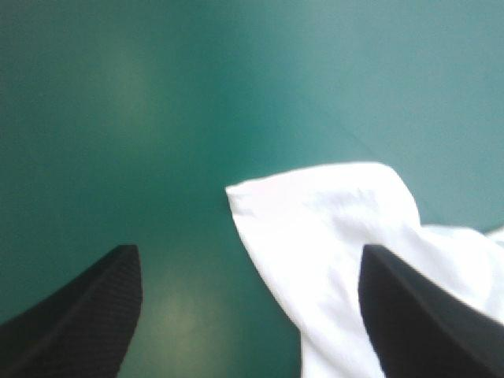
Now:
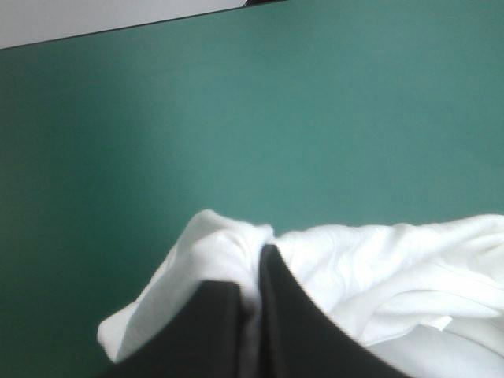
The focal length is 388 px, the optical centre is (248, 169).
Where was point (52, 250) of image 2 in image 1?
[223, 74]
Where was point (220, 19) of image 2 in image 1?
out of view
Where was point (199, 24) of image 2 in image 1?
out of view
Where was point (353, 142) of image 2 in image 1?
out of view
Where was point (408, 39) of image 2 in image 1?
out of view
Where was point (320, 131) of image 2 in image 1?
out of view
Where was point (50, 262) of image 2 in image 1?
[223, 86]
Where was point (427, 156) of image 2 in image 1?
out of view
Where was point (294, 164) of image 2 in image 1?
out of view
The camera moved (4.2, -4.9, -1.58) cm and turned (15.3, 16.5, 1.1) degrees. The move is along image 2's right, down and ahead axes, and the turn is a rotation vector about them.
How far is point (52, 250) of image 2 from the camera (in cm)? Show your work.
Match in image 1: (223, 74)
Lens distortion: small
Corrected for the turn = (223, 74) rotated by (-15.3, -16.5, -1.1) degrees = (106, 179)
Shift in y = 179 - 250 = -71 px
Pixels from centre = 179 - 169 = 10 px
Depth = (focal length * move down - pixels from centre * move ahead) / shift = (388 * (-4.9) - 10 * (-1.58)) / (-71) = (-1901.2 - (-15.8)) / (-71) = -1885.4 / (-71) = 26.6 cm
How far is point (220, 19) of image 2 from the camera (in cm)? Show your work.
Match in image 1: out of view, so can't triangulate
Depth by eye ≈ 36.7 cm
